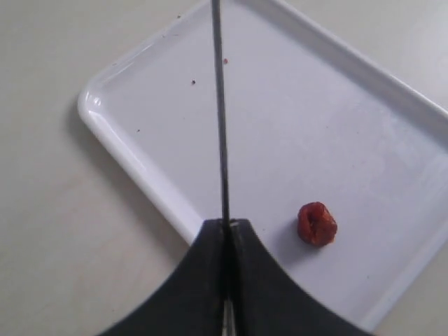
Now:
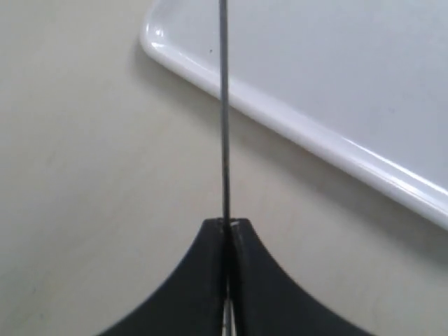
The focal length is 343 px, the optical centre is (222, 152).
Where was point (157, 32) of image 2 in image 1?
[95, 100]
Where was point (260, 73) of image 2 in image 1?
[171, 164]
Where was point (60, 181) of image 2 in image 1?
out of view
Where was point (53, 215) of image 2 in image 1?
out of view
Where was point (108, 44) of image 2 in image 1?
[48, 95]
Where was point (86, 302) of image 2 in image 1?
out of view
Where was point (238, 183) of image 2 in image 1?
[125, 257]
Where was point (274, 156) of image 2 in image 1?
[162, 240]
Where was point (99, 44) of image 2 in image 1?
[39, 92]
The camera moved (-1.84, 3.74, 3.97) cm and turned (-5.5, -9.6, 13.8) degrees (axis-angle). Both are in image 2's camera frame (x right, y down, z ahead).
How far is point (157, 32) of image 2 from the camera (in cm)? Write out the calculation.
Same point in image 1: (95, 100)
Lens distortion: small
Without the rotation = (95, 100) rotated by (5.5, 9.6, -13.8) degrees = (143, 94)
Parallax in y = 94 - 32 = 62 px
Pixels from centre = 94 - 152 = -58 px
Depth = (focal length × move down - pixels from centre × move ahead) / parallax = (343 × 3.74 - (-58) × 3.97) / 62 = (1282.82 - (-230.26)) / 62 = 1513.08 / 62 = 24.4 cm
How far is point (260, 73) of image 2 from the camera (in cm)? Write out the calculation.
Same point in image 1: (171, 164)
Lens distortion: small
Without the rotation = (171, 164) rotated by (5.5, 9.6, -13.8) degrees = (229, 136)
Parallax in y = 136 - 73 = 63 px
Pixels from centre = 136 - 152 = -16 px
Depth = (focal length × move down - pixels from centre × move ahead) / parallax = (343 × 3.74 - (-16) × 3.97) / 63 = (1282.82 - (-63.52)) / 63 = 1346.34 / 63 = 21.4 cm
